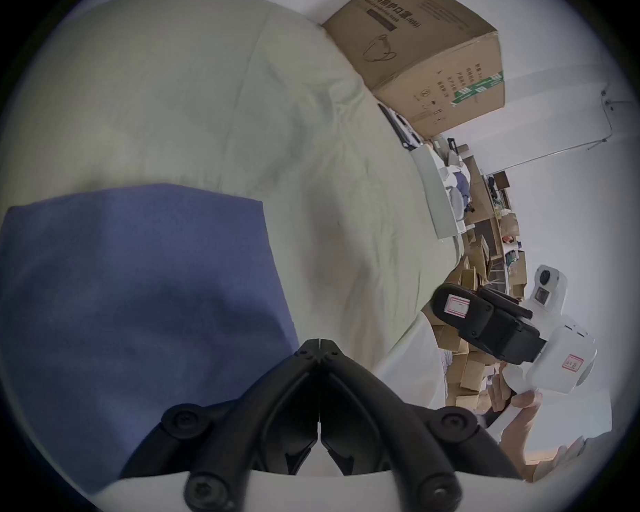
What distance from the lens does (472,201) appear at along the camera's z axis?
1.053 meters

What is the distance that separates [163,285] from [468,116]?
1116 millimetres

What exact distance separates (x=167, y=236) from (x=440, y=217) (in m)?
0.575

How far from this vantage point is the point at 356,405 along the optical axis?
56 millimetres

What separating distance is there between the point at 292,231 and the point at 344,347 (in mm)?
132

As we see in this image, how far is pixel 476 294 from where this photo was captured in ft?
0.459

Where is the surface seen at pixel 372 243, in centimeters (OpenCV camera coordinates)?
(7.1, -1.8, 25.9)

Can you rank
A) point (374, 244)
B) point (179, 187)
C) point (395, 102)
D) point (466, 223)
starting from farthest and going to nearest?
point (466, 223) > point (395, 102) > point (374, 244) > point (179, 187)

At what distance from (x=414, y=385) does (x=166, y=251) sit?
14.78 inches

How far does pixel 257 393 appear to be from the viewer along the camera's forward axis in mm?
58

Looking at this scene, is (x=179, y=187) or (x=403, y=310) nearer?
(x=179, y=187)

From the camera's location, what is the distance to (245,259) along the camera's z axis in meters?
0.137

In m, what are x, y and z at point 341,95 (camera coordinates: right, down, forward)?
(0.043, -0.324, 0.307)

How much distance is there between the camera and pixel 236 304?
0.126 m

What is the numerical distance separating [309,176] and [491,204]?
1538 millimetres

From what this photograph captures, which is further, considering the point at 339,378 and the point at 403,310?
the point at 403,310

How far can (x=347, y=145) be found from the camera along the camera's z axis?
0.269m

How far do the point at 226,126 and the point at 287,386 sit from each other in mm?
210

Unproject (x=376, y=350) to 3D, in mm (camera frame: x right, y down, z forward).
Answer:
(72, 122, 227)

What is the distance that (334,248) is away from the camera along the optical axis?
0.211 metres

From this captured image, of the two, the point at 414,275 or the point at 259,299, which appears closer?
the point at 259,299

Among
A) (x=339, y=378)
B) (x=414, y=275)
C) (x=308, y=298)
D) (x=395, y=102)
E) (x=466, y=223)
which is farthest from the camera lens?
(x=466, y=223)

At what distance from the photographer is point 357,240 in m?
0.239
